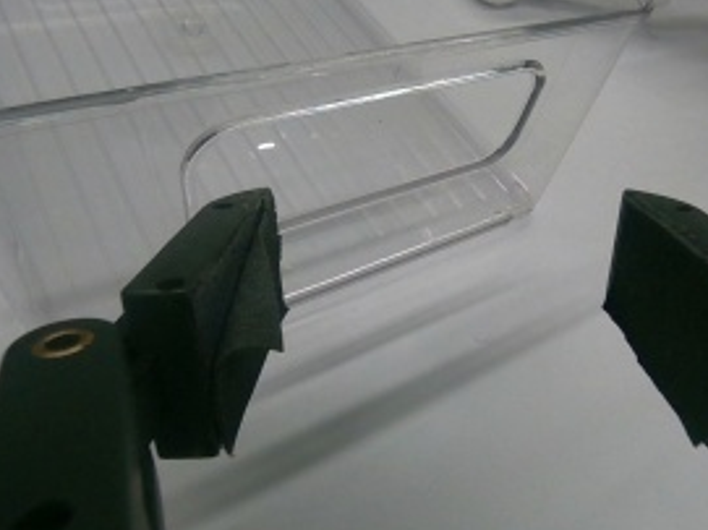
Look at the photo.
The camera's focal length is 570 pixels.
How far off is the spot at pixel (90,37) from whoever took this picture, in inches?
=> approximately 8.6 in
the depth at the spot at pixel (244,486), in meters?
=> approximately 0.133 m
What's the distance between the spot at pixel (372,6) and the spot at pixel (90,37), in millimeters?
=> approximately 120 mm
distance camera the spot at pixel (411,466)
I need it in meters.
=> approximately 0.140 m
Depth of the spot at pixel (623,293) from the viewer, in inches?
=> approximately 4.0 in
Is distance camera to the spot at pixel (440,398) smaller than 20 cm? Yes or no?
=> yes
